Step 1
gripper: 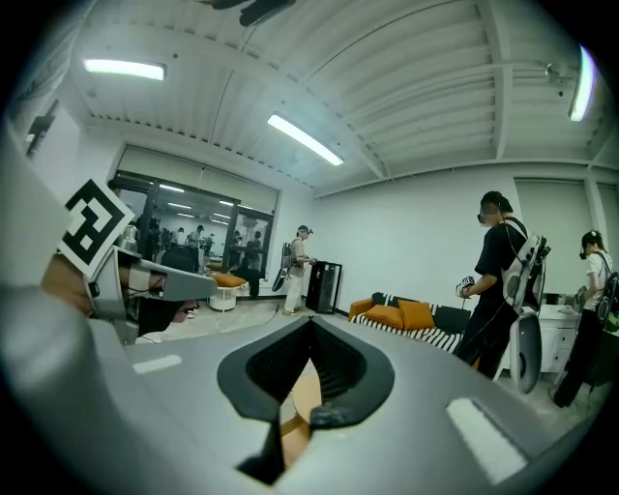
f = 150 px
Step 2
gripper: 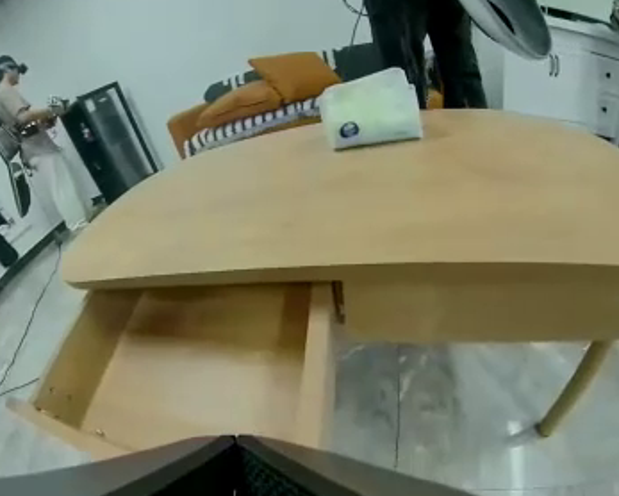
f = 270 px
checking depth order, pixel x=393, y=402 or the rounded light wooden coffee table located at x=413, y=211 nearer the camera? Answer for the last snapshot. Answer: the rounded light wooden coffee table located at x=413, y=211
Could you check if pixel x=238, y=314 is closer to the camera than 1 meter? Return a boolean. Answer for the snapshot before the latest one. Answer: false
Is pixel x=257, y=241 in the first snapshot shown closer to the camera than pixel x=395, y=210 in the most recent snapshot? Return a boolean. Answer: false
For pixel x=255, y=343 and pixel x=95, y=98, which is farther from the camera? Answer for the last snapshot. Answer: pixel x=95, y=98
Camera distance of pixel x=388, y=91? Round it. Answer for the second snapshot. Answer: 0.4 meters
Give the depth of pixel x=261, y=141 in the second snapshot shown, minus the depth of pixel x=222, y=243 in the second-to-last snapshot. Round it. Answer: -2.1 meters
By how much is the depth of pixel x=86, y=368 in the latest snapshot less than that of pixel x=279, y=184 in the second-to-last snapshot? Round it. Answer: 2.8 meters
